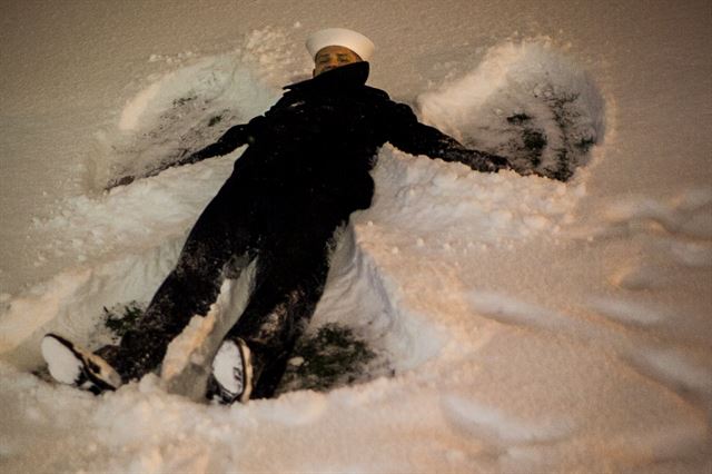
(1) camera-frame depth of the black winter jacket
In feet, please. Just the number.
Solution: 11.7
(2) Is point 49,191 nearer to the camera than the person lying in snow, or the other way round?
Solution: person lying in snow
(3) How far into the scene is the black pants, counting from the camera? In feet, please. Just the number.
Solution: 10.5
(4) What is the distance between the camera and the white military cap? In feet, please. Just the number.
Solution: 13.0
